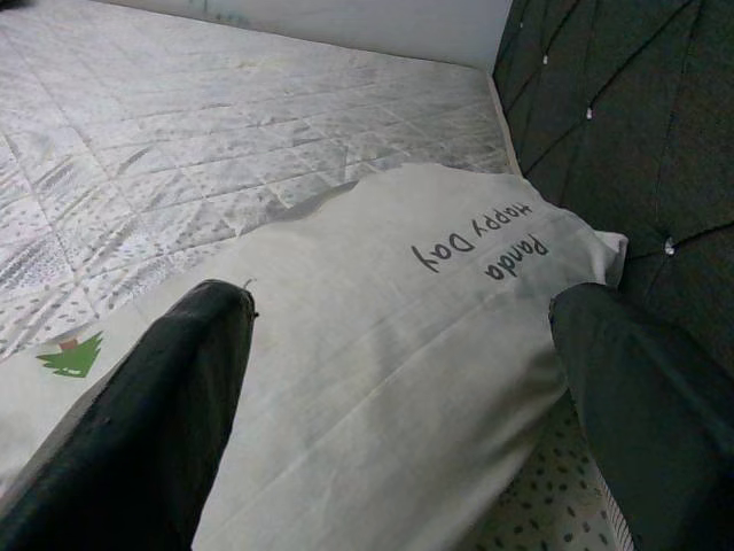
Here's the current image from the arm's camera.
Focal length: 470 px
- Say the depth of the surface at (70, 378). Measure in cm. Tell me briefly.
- Close to 29.9 centimeters.
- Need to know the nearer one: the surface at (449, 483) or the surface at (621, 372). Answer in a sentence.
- That would be the surface at (621, 372).
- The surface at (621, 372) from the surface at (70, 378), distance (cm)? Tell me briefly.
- approx 32.5 centimeters
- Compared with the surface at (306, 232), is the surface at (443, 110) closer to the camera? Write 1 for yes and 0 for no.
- 0
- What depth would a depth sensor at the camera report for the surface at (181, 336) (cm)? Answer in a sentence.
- It's about 7.1 centimeters away.
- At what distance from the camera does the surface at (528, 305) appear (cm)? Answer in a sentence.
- I'd estimate 36.6 centimeters.
